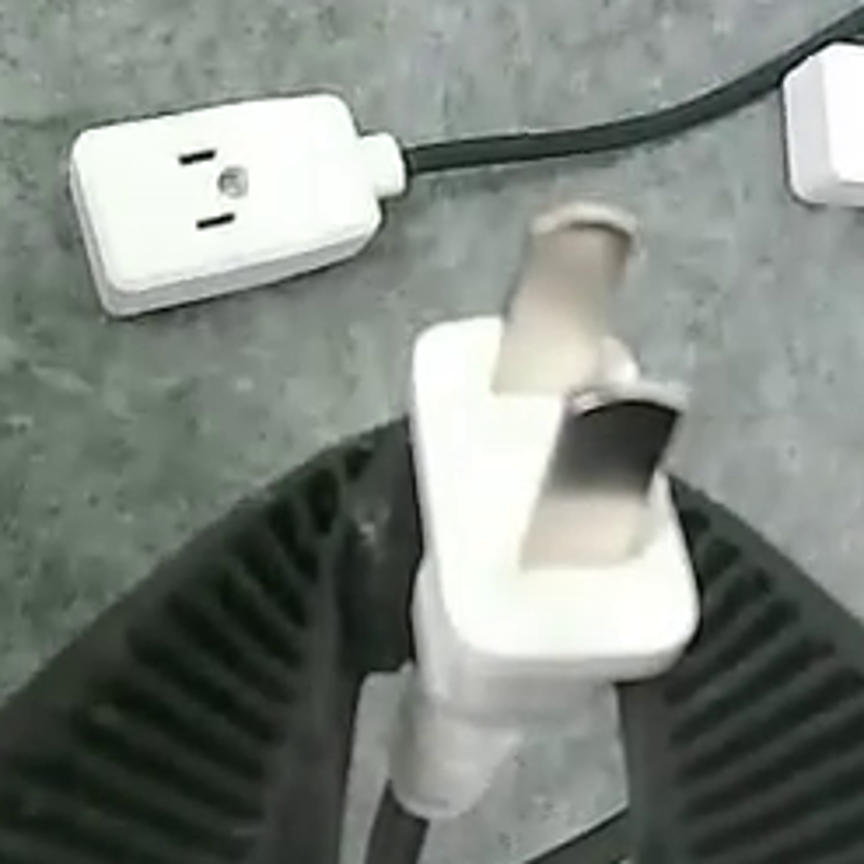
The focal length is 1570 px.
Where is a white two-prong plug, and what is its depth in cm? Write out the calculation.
Position in the image: (557, 592)
Edges: (422, 507), (677, 521)
Size in pixels = √((677 - 422)² + (521 - 507)²) = 255 px
Real size ≈ 1.8 cm
Distance from the camera = focal length · real size / size in pixels = 1570 · 1.8 / 255 = 11.1 cm
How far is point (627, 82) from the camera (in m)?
0.330
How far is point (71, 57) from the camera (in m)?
0.291
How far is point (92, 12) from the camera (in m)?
0.295
